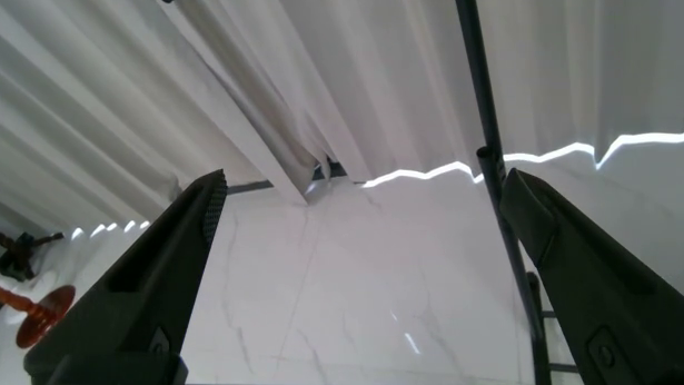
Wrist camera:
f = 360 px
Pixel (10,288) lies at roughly 2.23 metres from the camera.
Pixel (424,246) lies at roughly 1.33 metres from the camera.
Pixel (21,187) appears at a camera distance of 2.17 metres.
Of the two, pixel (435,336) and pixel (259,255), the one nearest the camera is pixel (435,336).
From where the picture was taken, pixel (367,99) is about 1.33 metres away.
